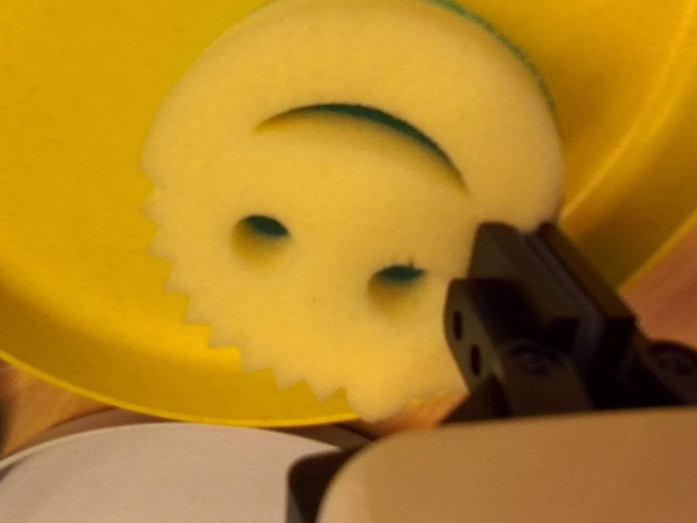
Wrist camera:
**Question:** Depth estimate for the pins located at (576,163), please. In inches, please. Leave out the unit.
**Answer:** Not in frame.

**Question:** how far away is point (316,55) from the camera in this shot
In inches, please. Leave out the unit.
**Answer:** 5.7

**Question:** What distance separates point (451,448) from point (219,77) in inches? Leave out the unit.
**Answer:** 3.9

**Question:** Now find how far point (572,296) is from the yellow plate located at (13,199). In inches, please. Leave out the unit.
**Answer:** 6.2

